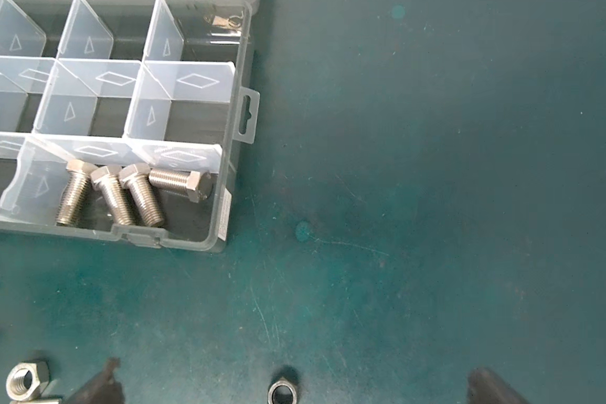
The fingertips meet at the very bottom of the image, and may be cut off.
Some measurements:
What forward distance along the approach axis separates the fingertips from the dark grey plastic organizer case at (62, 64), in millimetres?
241mm
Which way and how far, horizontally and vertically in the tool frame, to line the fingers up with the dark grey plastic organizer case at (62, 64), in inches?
7.3in left, then 1.7in up
